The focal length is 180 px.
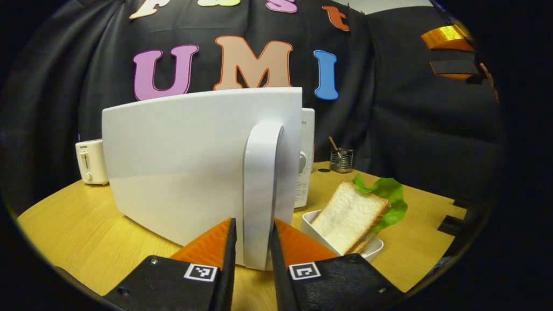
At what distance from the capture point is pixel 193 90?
55.4 cm

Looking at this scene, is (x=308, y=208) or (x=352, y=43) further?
(x=352, y=43)

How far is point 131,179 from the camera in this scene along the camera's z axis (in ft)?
0.548

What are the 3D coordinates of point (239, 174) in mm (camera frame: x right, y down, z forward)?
(-29, 17, 135)

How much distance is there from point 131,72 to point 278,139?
794mm

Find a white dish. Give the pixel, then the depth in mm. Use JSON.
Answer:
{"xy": [371, 250], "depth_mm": 195}

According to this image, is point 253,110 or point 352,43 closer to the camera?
point 253,110

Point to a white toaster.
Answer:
(90,160)

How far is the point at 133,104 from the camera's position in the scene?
0.140 m

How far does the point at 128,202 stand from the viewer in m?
0.186

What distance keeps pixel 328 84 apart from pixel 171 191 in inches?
31.92

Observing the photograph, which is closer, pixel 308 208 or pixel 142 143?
pixel 142 143

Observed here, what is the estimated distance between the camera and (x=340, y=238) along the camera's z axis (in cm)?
20.8

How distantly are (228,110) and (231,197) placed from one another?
8.2 cm

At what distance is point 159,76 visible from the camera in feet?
1.641

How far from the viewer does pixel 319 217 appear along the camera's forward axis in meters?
0.264

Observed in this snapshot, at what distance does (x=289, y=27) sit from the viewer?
0.622 metres

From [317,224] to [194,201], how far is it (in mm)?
199

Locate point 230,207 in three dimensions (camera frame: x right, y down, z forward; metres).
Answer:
(-0.039, 0.053, 0.143)
